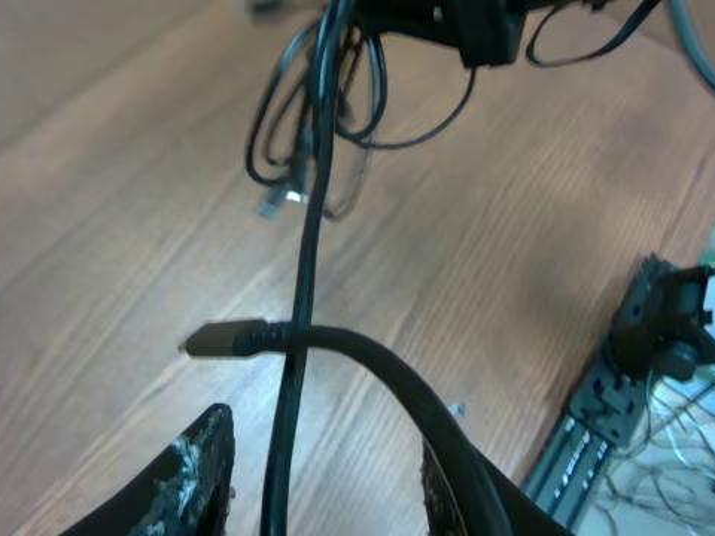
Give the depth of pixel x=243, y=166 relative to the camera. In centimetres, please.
63 cm
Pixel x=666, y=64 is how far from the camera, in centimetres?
80 cm
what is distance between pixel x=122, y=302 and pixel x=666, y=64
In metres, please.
0.90 m
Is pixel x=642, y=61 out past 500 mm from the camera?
yes
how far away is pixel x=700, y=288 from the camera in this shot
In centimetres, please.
43 cm
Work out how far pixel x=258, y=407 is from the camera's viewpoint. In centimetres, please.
51 cm
